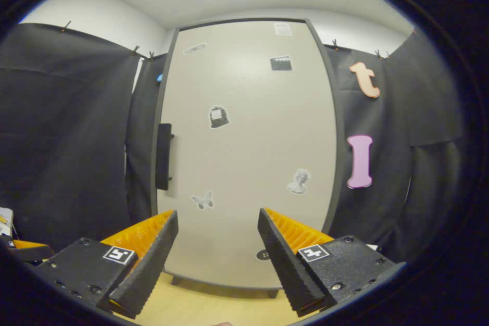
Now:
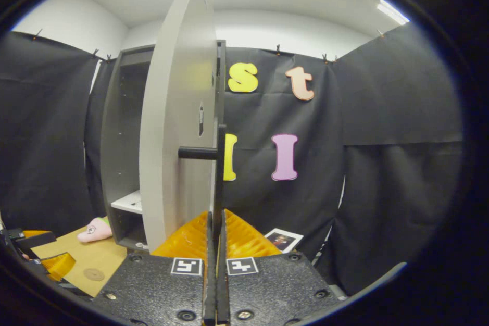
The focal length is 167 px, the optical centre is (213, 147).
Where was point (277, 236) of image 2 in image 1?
hidden
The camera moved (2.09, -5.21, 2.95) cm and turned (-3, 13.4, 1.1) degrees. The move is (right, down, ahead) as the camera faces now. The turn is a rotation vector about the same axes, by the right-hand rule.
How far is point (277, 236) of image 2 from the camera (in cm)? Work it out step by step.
In image 1: hidden, so can't triangulate
Depth ≈ 62.6 cm
